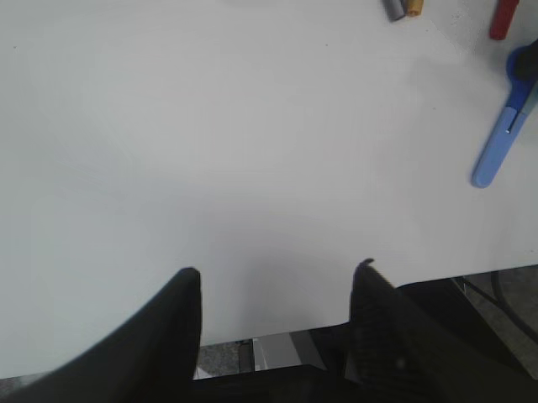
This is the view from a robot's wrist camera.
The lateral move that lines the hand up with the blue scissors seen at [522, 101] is 20 centimetres right.
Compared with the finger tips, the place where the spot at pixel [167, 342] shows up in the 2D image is lower.
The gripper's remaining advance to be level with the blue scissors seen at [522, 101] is 24 centimetres.
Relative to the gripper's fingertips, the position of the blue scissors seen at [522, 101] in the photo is higher.
